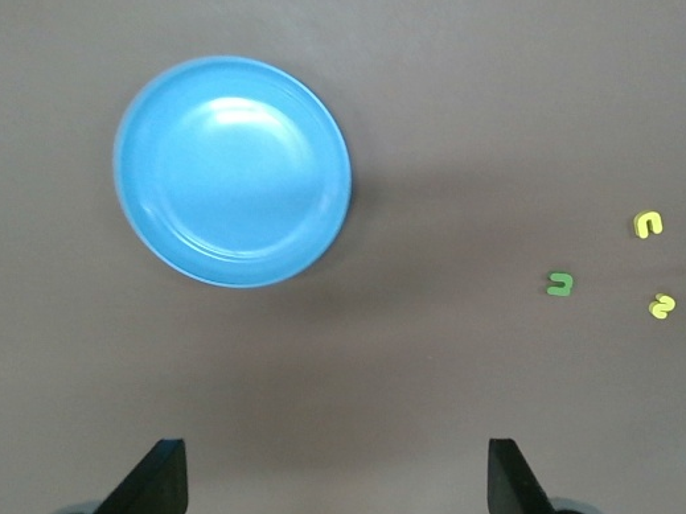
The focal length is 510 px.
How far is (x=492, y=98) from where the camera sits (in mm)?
448

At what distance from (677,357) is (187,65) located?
56.2cm

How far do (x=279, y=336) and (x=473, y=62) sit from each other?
31.3cm

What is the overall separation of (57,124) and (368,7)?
28.4 centimetres

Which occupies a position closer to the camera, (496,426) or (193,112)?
(193,112)

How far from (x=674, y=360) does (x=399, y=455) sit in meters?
0.315

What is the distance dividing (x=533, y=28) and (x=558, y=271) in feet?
0.746

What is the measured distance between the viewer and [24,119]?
450mm

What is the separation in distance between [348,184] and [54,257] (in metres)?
0.281

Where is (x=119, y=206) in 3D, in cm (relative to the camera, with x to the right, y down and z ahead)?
(-20.1, -4.5, 47.3)

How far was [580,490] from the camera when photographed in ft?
1.896

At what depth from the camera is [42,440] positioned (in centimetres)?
54.5

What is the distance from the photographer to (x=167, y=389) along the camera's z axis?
20.83 inches

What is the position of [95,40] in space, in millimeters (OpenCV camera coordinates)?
(-204, -179, 432)

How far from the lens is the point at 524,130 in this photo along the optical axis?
456mm

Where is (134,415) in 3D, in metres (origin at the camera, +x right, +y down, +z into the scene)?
(-0.214, 0.163, 0.538)

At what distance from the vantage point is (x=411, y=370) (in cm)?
52.7

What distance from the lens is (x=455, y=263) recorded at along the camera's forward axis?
0.493m

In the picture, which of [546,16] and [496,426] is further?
[496,426]

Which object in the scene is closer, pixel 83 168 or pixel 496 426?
pixel 83 168

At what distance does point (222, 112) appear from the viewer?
44.6 centimetres
